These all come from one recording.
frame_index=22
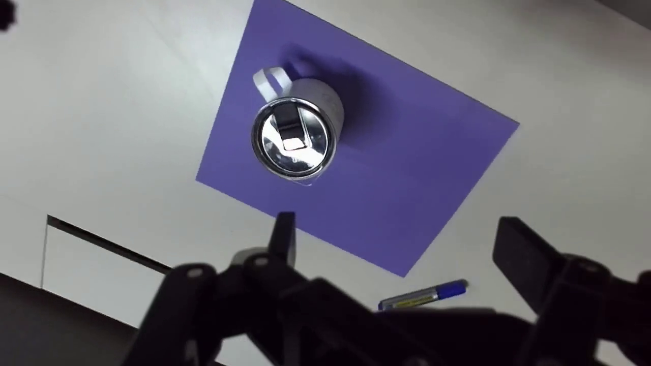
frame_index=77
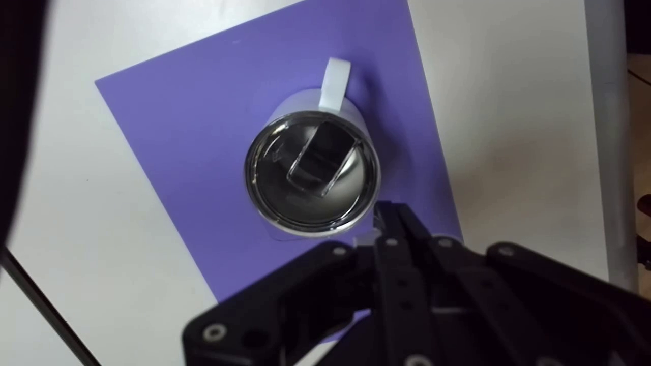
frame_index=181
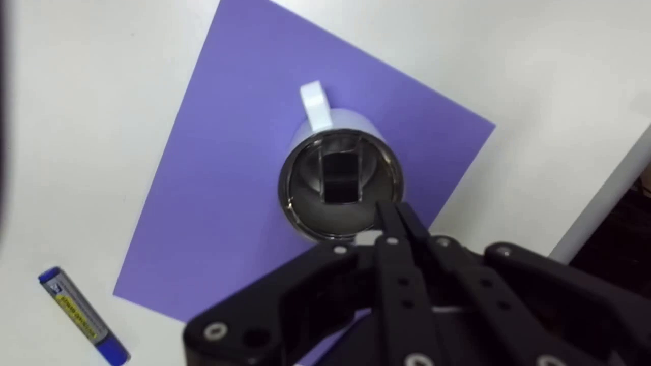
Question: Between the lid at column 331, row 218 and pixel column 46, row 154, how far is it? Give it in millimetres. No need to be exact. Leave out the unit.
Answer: 288

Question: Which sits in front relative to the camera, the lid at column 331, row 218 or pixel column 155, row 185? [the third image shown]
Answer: lid at column 331, row 218

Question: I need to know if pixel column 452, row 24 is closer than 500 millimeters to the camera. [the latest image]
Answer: yep

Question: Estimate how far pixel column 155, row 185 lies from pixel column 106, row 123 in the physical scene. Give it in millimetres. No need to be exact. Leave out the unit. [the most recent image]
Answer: 70

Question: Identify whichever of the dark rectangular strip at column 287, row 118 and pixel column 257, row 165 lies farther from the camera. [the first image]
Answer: pixel column 257, row 165

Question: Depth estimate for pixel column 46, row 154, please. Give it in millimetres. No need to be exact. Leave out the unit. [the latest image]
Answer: 349

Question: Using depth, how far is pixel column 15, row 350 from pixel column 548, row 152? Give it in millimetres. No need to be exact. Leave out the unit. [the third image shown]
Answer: 606

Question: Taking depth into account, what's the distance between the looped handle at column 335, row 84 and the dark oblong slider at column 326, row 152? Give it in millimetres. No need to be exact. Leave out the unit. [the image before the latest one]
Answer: 42

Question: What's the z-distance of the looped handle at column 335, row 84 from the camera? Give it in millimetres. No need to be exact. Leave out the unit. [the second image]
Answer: 231

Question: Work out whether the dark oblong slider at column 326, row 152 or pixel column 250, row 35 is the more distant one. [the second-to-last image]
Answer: pixel column 250, row 35

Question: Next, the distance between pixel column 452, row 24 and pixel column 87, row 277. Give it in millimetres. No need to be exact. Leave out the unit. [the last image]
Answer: 432

